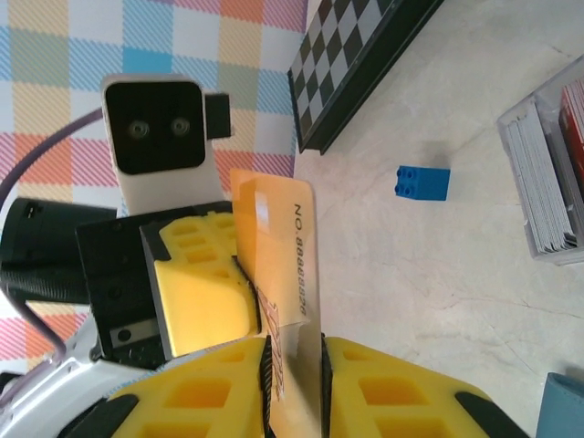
To shift the view from the thin tan credit card located at (275,216) toward the blue cube located at (418,182), should the camera pan left or right?
Answer: right
If I tell someone standing where the camera is to look right of the blue cube located at (418,182) to find the thin tan credit card located at (275,216), is that correct advice?
Answer: no
